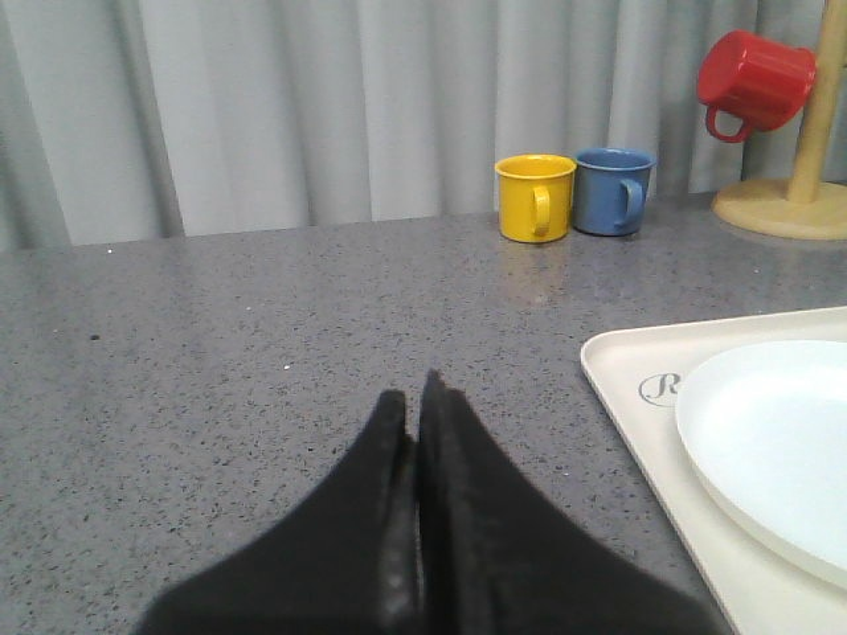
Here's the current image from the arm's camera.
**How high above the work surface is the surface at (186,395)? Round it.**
0 cm

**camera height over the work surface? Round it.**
24 cm

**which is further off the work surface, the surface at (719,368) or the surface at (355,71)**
the surface at (355,71)

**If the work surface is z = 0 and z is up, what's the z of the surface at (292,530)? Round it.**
19 cm

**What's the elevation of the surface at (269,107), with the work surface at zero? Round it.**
13 cm

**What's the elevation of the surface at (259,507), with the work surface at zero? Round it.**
0 cm

